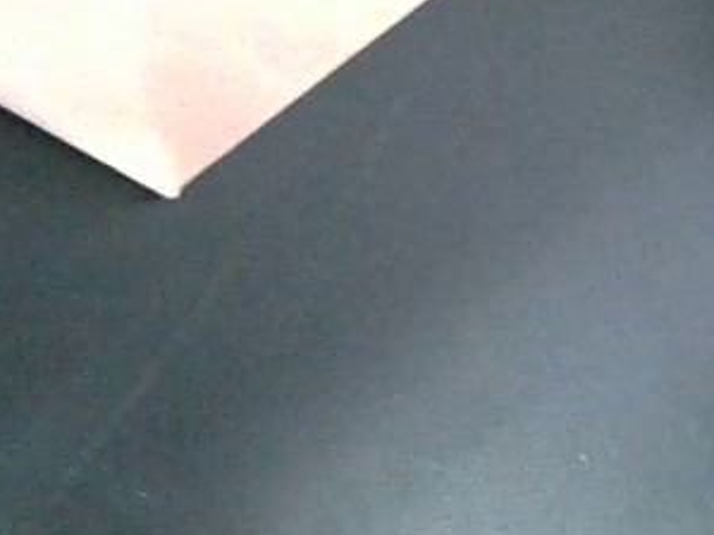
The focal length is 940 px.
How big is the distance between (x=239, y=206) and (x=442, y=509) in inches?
3.49

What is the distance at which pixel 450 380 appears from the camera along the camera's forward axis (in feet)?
0.78

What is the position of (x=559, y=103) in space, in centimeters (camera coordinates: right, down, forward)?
(6.2, -5.0, 28.6)

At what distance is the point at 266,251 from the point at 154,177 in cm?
3.0

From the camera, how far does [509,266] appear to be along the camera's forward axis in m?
0.26

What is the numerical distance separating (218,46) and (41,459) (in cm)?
8.0

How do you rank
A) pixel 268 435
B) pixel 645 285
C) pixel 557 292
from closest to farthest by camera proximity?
pixel 268 435, pixel 557 292, pixel 645 285

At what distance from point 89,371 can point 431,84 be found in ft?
0.40

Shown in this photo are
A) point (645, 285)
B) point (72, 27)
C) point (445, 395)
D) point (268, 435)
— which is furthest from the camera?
point (645, 285)

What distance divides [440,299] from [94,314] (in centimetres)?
9.1

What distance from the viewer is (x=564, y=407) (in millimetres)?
263

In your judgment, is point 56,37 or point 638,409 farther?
point 638,409

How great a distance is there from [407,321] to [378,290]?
0.037ft

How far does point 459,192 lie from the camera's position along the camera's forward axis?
0.826 feet

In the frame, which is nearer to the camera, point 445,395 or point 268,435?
point 268,435

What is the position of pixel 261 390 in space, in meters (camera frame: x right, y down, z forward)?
(-0.020, 0.027, 0.203)

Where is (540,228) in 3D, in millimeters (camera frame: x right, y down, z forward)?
(53, -11, 270)

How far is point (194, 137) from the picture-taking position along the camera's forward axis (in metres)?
0.17

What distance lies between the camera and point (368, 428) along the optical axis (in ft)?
0.72

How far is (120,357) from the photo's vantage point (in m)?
0.19

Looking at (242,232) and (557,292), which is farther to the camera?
(557,292)

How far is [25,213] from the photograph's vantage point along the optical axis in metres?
0.18

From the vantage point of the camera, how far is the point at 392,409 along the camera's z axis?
0.736ft
